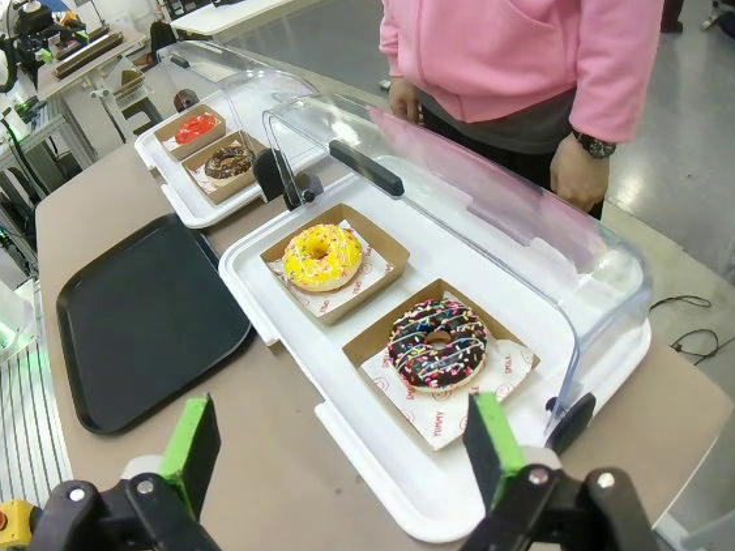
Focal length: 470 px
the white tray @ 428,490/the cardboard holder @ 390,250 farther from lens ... The cardboard holder.
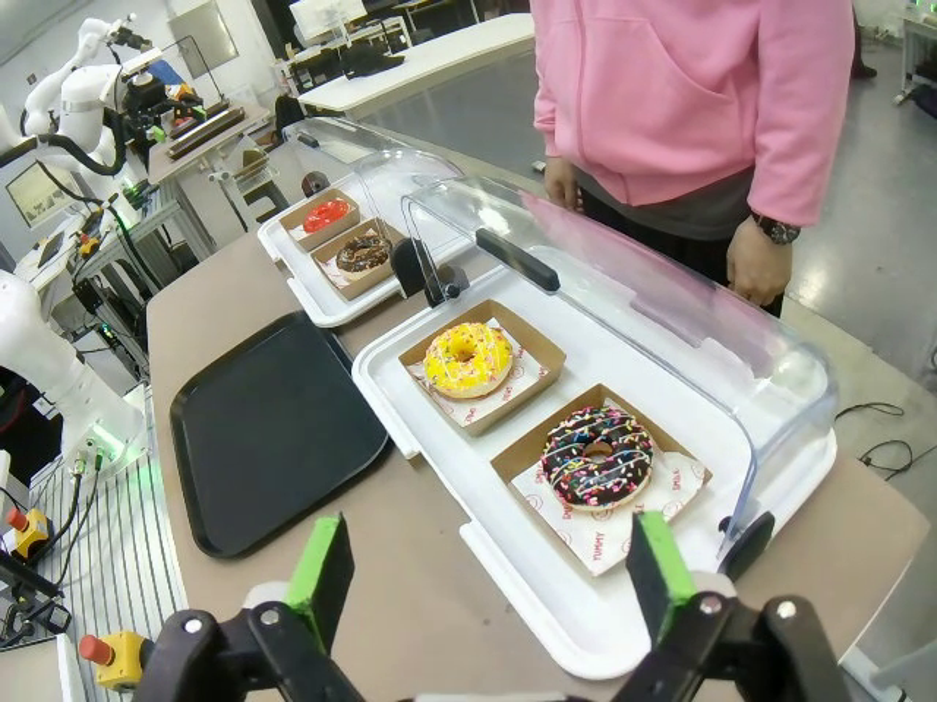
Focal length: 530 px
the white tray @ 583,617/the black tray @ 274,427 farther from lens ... The black tray.
